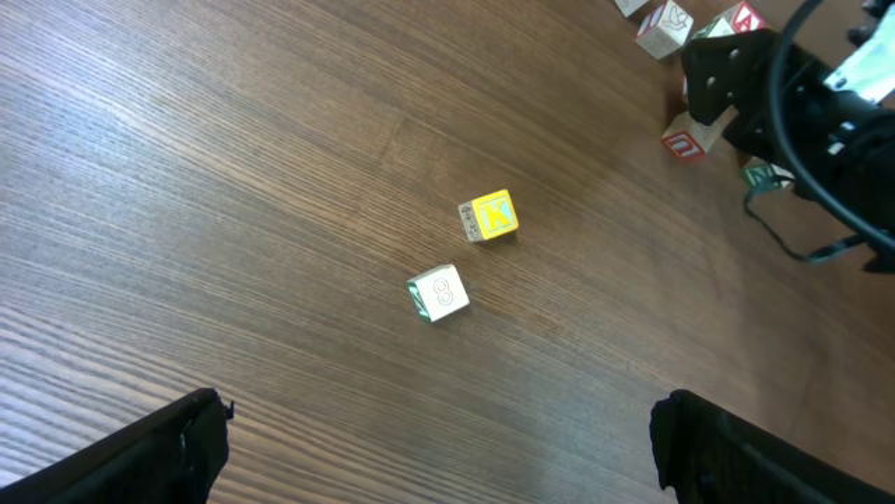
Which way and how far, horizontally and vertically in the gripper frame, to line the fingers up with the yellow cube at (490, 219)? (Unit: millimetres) right 30 millimeters; down 48 millimeters
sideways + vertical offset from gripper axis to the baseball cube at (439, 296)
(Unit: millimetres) left 5 millimeters; down 88 millimeters
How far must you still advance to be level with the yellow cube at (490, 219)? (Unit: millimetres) approx. 228 millimeters
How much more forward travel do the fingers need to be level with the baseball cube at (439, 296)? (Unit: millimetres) approx. 191 millimeters
